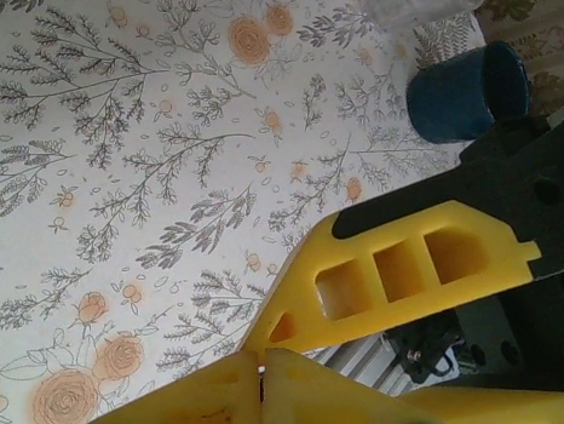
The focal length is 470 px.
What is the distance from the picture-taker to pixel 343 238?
10.1 centimetres

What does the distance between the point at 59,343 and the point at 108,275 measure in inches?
1.94

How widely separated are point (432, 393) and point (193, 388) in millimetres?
72

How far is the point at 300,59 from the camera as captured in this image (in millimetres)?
412

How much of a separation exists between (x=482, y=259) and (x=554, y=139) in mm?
34

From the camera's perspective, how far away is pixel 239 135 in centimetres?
36.8

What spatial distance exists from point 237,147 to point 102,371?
186 millimetres

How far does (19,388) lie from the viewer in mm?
265

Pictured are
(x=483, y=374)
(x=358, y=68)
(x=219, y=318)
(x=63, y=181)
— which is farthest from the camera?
(x=358, y=68)

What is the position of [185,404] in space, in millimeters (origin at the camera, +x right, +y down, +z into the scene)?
(-15, 29, 71)

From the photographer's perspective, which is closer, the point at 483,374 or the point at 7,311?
the point at 483,374

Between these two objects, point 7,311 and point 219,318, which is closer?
point 7,311

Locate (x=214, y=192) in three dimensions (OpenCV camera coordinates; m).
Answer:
(-0.051, -0.015, 0.352)

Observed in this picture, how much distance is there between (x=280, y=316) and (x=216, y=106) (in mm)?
282

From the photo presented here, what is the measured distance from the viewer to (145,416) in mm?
67

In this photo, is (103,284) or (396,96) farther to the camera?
(396,96)

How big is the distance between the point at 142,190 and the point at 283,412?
0.887ft

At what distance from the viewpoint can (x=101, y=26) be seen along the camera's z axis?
12.02 inches

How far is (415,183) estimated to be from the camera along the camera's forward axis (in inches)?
4.06

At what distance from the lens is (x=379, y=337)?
0.454m

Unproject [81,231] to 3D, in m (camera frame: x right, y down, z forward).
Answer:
(-0.127, 0.013, 0.291)

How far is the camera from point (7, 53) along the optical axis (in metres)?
0.270

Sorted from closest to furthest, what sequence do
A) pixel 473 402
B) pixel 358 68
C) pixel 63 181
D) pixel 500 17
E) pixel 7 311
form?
pixel 473 402 → pixel 7 311 → pixel 63 181 → pixel 358 68 → pixel 500 17
